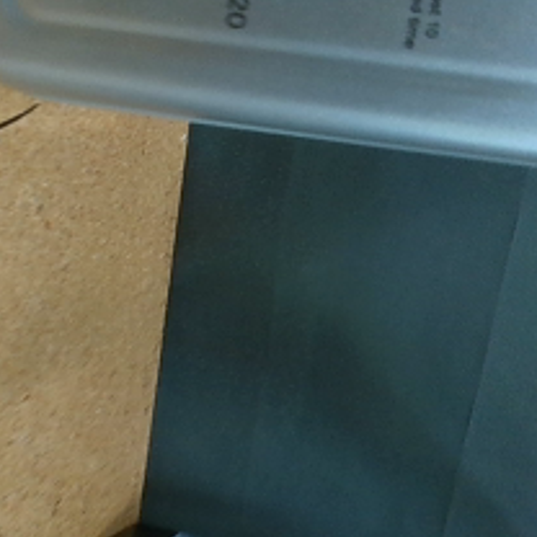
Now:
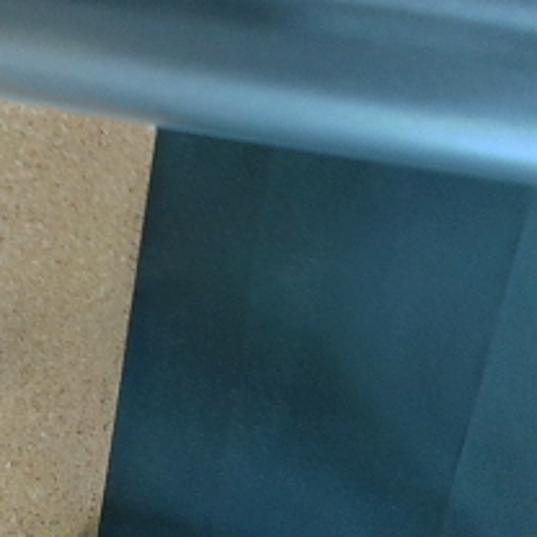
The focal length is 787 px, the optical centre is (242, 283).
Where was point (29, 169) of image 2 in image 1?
[91, 175]
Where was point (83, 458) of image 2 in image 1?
[129, 437]
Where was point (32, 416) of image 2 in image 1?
[90, 394]
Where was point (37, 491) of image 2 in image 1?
[93, 463]
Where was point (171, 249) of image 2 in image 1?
[202, 247]
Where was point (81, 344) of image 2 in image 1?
[127, 332]
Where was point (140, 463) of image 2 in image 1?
[177, 444]
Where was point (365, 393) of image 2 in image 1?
[381, 373]
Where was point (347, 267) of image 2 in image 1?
[362, 259]
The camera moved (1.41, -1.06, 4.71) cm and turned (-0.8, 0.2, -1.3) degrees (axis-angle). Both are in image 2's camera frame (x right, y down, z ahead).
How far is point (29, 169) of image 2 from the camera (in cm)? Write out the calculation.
Same point in image 1: (91, 175)
Lens distortion: small
With the camera's turn undone = (91, 175) rotated by (0.8, -0.2, 1.3) degrees = (90, 160)
Parallax in x = 90 − 29 = 61 px
Pixels from centre = 90 − 242 = -152 px
Depth = (focal length × move right − pixels from centre × move ahead) ÷ parallax = (787 × 1.41 − (-152) × 4.71) ÷ 61 = (1109.67 − (-715.92)) ÷ 61 = 1825.59 ÷ 61 = 29.9 cm
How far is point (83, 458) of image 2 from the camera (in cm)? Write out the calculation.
Same point in image 1: (129, 437)
Lens distortion: small
With the camera's turn undone = (129, 437) rotated by (0.8, -0.2, 1.3) degrees = (123, 423)
Parallax in x = 123 − 83 = 40 px
Pixels from centre = 123 − 242 = -119 px
Depth = (focal length × move right − pixels from centre × move ahead) ÷ parallax = (787 × 1.41 − (-119) × 4.71) ÷ 40 = (1109.67 − (-560.49)) ÷ 40 = 1670.16 ÷ 40 = 41.8 cm
